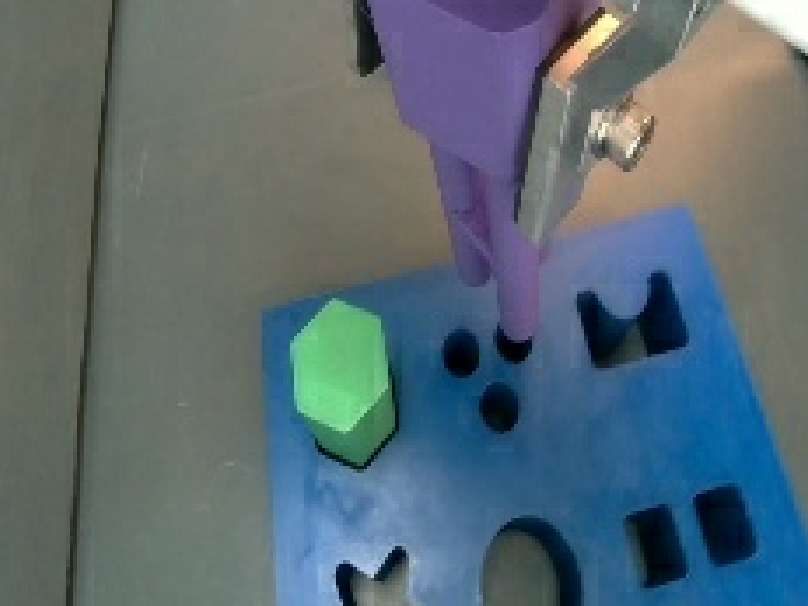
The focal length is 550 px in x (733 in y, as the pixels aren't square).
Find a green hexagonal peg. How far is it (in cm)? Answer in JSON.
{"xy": [341, 369], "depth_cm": 21.5}
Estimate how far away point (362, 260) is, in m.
0.342
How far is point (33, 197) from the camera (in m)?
0.323
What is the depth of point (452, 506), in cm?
24.3
